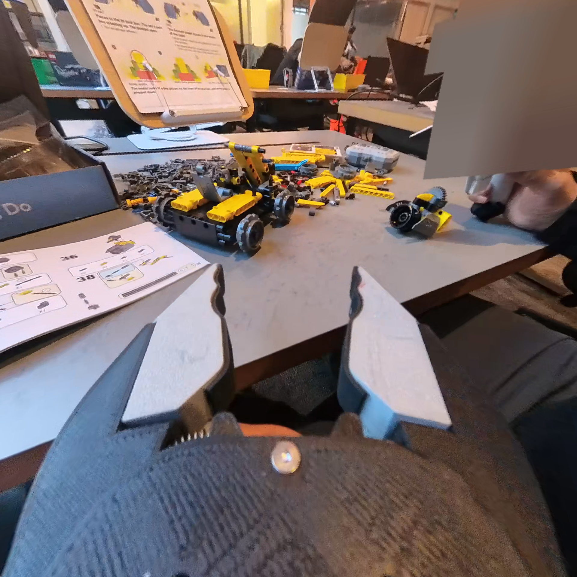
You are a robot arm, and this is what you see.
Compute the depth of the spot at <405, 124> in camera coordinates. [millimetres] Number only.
616

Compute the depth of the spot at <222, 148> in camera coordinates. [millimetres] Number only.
594

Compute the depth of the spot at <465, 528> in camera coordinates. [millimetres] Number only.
41

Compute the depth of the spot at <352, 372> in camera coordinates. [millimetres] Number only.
72

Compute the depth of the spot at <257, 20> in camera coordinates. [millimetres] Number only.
4894

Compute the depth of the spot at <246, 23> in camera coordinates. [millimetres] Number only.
4867

